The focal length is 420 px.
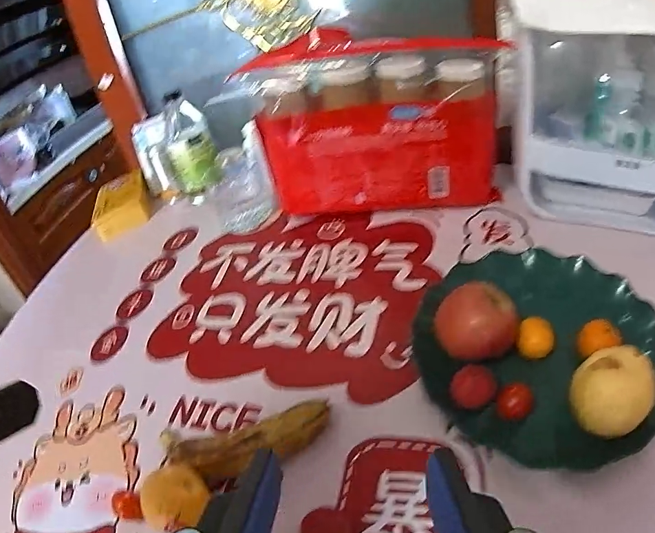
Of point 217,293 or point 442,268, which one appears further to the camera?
point 217,293

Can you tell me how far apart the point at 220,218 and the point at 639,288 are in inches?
21.56

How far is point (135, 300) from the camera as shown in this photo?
0.521m

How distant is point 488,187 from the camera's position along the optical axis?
0.517 meters

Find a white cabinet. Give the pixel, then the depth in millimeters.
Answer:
(620, 131), 374 millimeters

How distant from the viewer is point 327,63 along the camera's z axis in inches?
17.92

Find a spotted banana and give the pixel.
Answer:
(248, 437)

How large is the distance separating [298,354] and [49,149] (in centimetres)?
156.3

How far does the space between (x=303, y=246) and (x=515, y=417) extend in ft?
1.082

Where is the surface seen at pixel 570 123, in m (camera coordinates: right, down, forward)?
(0.263, -0.174, 0.398)

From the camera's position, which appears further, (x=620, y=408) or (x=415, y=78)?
(x=415, y=78)

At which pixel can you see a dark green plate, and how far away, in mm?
(637,427), 230 mm

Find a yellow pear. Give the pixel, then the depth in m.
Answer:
(613, 392), 0.228 m

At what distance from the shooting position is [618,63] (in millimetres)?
340

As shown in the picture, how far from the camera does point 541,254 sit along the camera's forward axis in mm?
394

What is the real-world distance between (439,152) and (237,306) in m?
0.294

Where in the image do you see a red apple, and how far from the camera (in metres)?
[477,318], 0.306 metres

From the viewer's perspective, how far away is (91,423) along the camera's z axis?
37.1 cm

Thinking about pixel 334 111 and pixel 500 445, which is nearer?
pixel 500 445

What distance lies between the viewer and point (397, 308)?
0.409 metres

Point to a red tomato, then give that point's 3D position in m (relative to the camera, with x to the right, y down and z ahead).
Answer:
(322, 528), at (-0.005, 0.165, 0.231)

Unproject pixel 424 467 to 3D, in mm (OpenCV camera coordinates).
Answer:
(71, 145, 275)

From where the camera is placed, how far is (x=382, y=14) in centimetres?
55.2
